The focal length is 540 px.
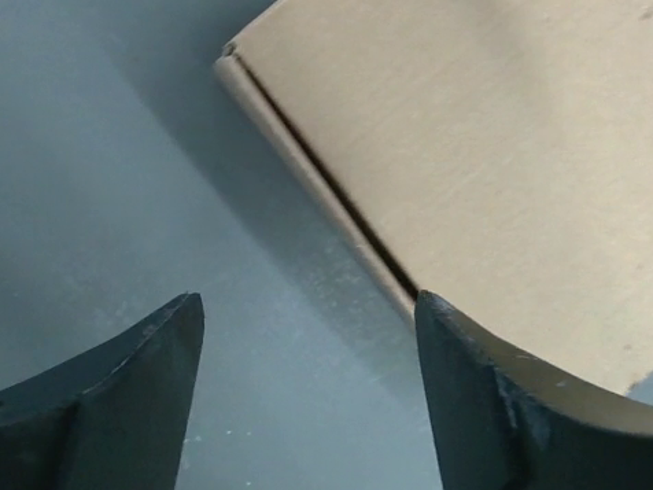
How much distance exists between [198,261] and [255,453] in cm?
9.4

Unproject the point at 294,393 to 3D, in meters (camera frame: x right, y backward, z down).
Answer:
(-0.015, -0.240, 0.066)

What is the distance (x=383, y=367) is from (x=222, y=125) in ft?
0.422

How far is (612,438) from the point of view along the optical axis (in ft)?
0.181

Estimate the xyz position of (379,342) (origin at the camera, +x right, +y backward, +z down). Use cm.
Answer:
(2.4, -24.4, 4.4)

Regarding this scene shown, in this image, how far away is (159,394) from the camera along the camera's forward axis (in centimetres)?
11.0

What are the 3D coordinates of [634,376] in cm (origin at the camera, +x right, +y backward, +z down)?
(11.3, -20.1, 4.8)

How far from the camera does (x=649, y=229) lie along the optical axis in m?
0.189

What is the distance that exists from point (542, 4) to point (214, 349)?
6.88 inches

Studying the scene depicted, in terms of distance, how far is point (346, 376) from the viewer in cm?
24.4

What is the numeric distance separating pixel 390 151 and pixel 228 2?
0.091m

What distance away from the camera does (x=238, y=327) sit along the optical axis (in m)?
0.227

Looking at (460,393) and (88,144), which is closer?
(460,393)

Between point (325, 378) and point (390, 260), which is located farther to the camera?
point (325, 378)

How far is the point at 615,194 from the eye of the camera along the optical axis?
0.183 meters

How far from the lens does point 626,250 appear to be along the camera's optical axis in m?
0.188

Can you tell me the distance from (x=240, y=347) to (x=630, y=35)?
7.18 inches

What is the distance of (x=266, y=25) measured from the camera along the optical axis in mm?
145

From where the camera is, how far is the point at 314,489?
0.254m

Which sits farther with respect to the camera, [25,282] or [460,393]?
[25,282]

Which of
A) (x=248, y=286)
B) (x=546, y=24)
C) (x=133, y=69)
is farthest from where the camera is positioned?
(x=248, y=286)

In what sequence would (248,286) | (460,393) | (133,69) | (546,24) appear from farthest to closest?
(248,286) → (133,69) → (546,24) → (460,393)

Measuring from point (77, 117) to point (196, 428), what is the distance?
139 millimetres
